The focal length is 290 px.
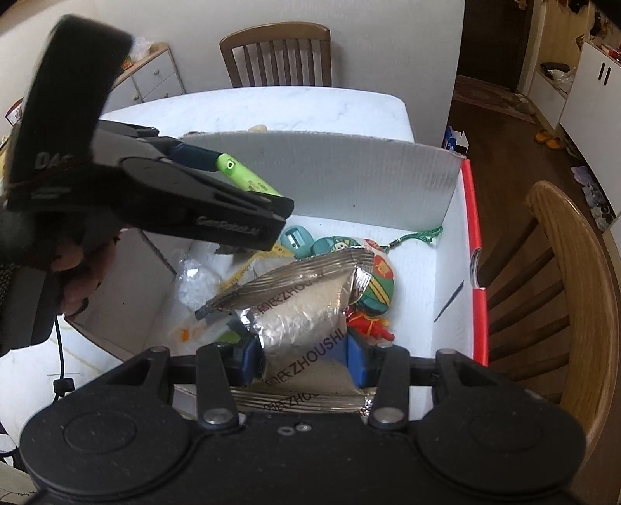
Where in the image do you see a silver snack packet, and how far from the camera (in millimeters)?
(303, 311), 127 millimeters

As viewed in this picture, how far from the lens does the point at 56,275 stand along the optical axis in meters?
0.11

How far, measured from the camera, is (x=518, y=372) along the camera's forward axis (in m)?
0.34

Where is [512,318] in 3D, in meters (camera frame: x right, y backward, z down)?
(0.355, -0.396, 0.091)

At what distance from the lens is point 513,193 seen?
4.155ft

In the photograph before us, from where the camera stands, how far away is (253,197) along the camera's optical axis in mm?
150

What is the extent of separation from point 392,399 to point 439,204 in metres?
0.23

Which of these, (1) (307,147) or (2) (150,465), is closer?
(2) (150,465)

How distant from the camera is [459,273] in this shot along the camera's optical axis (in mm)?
184

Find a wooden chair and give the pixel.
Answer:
(567,288)

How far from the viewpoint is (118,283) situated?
212mm

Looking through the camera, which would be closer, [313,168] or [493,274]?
[313,168]

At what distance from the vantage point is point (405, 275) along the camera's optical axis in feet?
0.88

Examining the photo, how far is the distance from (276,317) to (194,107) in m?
0.57

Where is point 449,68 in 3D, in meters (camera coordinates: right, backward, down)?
(0.595, -0.875, -0.808)

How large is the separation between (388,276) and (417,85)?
116.1 cm

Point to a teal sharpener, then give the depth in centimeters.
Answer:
(295, 239), 27.9 centimeters

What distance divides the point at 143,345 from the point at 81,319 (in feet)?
0.30

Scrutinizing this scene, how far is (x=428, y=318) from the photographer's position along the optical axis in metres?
0.24

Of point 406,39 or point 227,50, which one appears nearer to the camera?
point 406,39
